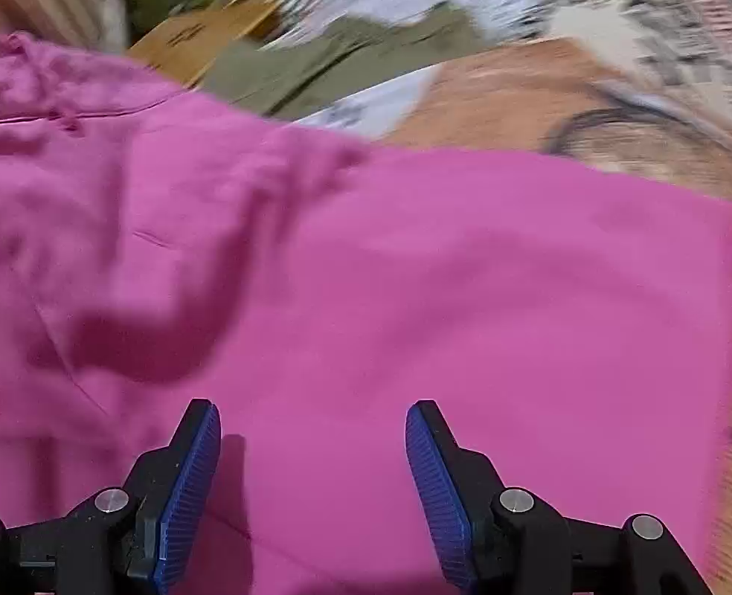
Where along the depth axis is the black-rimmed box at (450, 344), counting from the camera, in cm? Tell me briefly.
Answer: I can't see the black-rimmed box here.
So how far away from us is the spot at pixel (519, 44) in this picture, in cm? Use a full sentence.
Answer: The spot at pixel (519, 44) has a depth from the camera of 29.2 centimetres.
How far off is the pink pants at (361, 292) from whoever took this picture, in cm? Use a full sentence.
Answer: Relative to the camera, the pink pants at (361, 292) sit at a depth of 15.0 centimetres.
